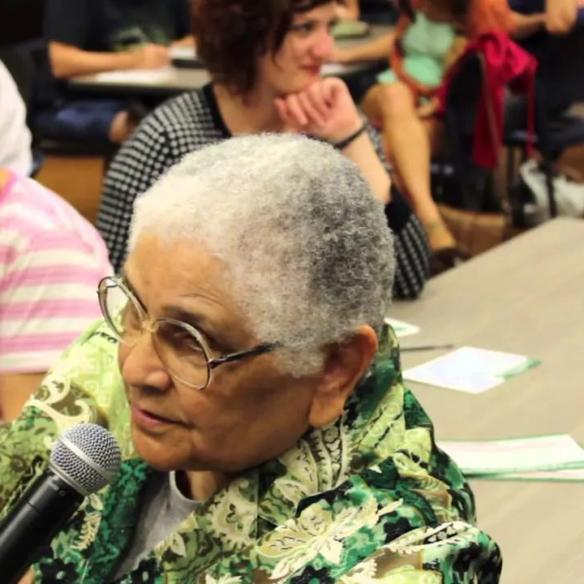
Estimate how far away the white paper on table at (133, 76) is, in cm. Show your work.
Edge pixels: (93, 81), (176, 74)
Physical size ≈ 34.7 cm
Size in the image = √((176 − 93)² + (81 − 74)²) = 83 px
Focal length ≈ 1160 px
Depth = focal length × physical size / size in the image = 1160 × 34.7 / 83 = 485.0 cm
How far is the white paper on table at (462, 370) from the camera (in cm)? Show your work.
Edge pixels: (403, 375), (537, 360)
Physical size ≈ 25.3 cm
Size in the image = √((537 − 403)² + (375 − 360)²) = 135 px
Depth = focal length × physical size / size in the image = 1160 × 25.3 / 135 = 217.4 cm
